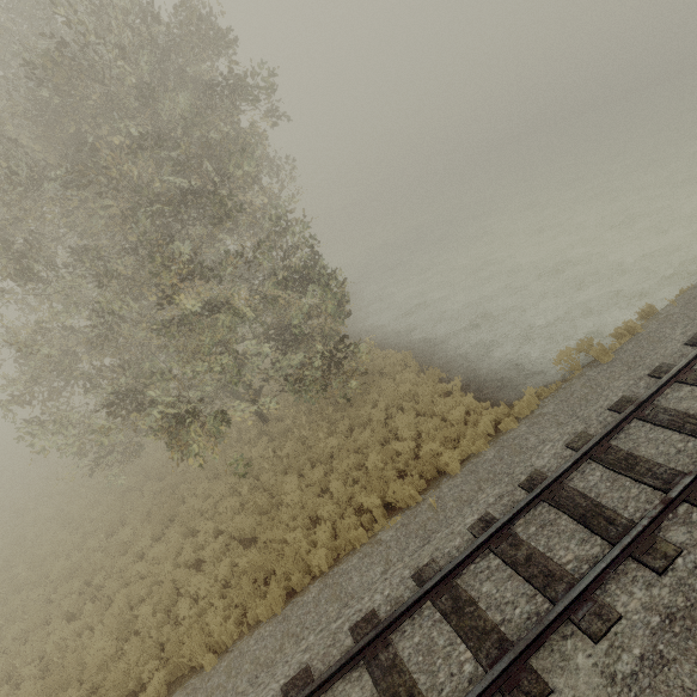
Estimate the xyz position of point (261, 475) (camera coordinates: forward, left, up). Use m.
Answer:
(12.50, 2.88, -4.14)

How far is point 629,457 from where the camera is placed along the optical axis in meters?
7.43

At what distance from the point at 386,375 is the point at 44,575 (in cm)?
1411

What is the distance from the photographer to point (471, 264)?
2424 cm

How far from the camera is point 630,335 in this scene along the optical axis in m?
10.9

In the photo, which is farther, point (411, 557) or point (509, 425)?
point (509, 425)

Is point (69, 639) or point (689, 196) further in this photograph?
point (689, 196)

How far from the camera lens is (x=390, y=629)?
21.2ft

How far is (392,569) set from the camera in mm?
7586

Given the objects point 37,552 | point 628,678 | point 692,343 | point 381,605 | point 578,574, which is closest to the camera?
point 628,678

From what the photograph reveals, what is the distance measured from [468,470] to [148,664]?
817 centimetres

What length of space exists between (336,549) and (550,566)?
4.68m

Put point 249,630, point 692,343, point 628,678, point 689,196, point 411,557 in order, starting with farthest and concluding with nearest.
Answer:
1. point 689,196
2. point 692,343
3. point 249,630
4. point 411,557
5. point 628,678

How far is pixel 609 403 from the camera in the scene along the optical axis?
348 inches

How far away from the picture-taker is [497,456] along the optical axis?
9.05 m

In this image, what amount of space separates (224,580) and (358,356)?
24.7 feet

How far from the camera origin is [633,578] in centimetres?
582

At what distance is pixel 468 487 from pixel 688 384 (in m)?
5.11

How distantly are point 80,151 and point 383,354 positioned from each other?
12467 millimetres

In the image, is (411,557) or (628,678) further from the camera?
(411,557)

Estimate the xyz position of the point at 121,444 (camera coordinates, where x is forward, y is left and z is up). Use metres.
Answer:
(15.26, 9.24, -3.87)

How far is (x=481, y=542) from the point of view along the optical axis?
275 inches
